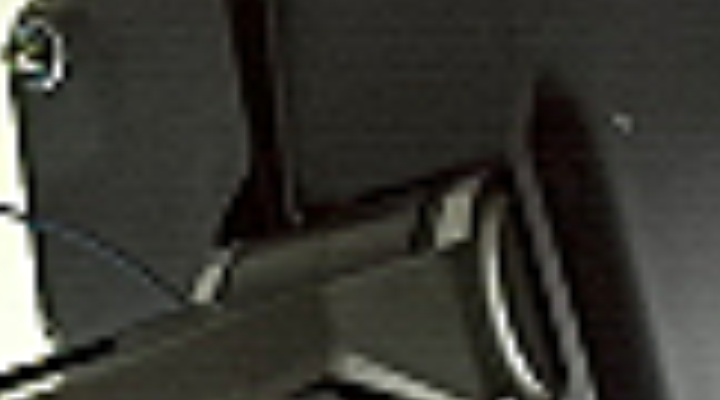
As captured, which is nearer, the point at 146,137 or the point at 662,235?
the point at 662,235

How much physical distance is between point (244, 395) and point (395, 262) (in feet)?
0.318

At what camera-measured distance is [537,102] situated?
41.8cm

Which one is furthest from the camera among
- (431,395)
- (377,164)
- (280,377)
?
(377,164)

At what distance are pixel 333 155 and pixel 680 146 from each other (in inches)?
9.25

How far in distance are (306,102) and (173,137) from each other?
0.316 feet

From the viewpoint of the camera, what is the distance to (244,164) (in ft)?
1.771

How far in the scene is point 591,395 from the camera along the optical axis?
39.0cm

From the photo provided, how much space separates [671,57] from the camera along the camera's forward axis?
0.388 metres

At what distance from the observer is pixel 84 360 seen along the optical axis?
23.6 cm

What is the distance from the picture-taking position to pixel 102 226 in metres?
0.616

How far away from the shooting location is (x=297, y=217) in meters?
0.545

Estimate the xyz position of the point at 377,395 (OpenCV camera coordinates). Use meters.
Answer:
(0.008, 0.079, 0.326)

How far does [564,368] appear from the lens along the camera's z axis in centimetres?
39.0

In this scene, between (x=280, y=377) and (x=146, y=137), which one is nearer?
(x=280, y=377)

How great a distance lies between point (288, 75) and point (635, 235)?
0.902ft

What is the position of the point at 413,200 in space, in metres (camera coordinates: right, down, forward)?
(0.026, 0.000, 0.389)

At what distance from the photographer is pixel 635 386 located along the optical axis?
392 mm

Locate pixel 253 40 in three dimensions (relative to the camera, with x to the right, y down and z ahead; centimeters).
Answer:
(-7.1, -11.0, 56.2)

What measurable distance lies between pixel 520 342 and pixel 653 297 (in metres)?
0.081

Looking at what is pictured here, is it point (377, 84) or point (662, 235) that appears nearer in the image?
point (662, 235)

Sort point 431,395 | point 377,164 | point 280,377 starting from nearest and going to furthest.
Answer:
point 280,377, point 431,395, point 377,164

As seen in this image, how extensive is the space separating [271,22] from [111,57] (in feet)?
0.405
